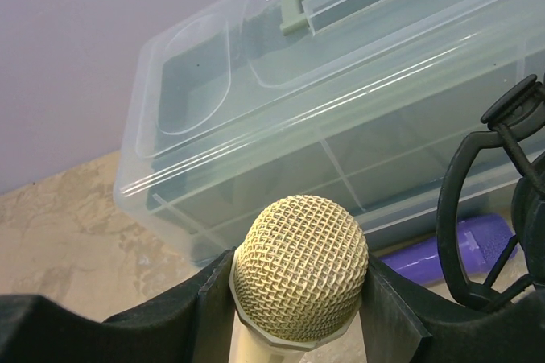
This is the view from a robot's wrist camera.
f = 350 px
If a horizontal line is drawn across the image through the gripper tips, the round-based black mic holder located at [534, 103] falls above it.
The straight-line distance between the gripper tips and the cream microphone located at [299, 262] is 43 millimeters.
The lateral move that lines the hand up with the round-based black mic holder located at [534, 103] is 103 millimeters right.
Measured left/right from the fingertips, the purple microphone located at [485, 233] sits 150 millimeters right.
